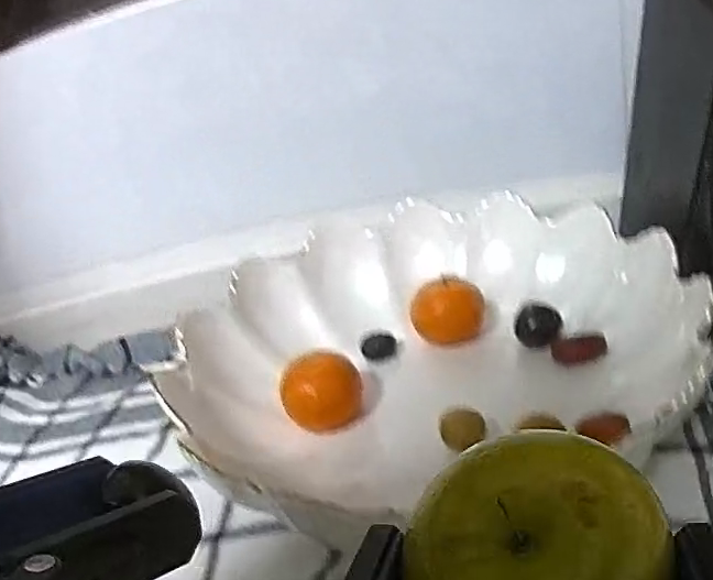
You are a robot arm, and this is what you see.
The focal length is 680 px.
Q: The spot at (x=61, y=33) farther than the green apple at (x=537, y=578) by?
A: About 0.359 metres
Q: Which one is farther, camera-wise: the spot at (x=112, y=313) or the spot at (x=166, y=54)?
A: The spot at (x=112, y=313)
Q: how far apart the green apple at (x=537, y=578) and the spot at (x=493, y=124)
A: About 0.432 metres
